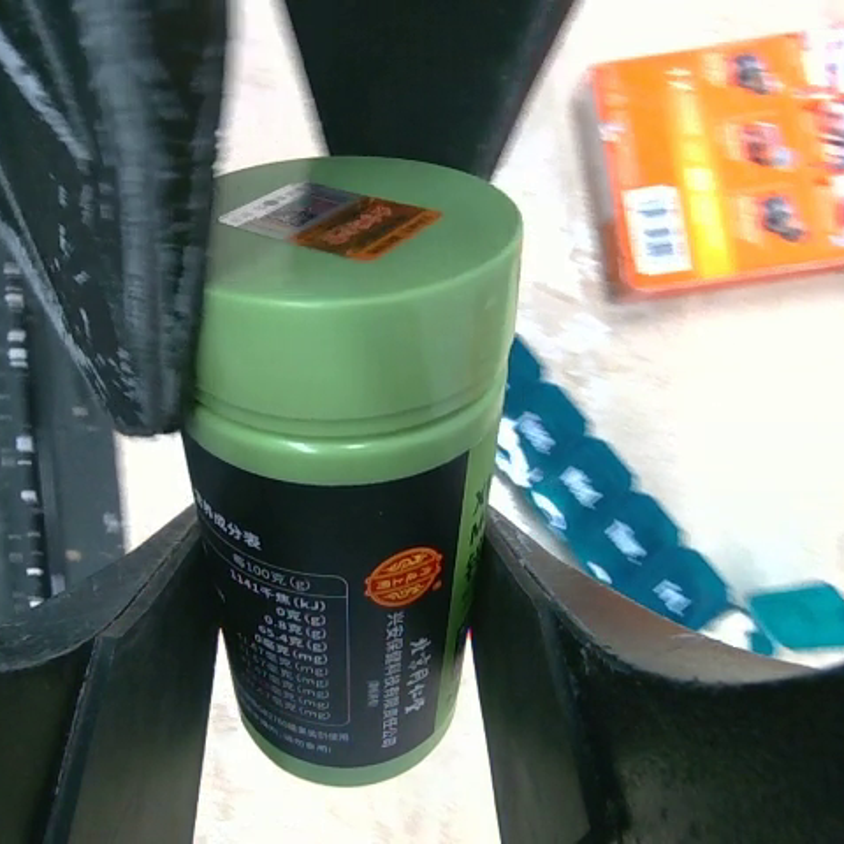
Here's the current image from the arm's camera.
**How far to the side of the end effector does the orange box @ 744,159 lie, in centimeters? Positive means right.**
16.3

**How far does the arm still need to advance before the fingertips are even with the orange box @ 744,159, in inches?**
7.3

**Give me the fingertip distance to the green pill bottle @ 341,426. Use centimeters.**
6.9

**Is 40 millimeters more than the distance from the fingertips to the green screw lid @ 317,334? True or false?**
false

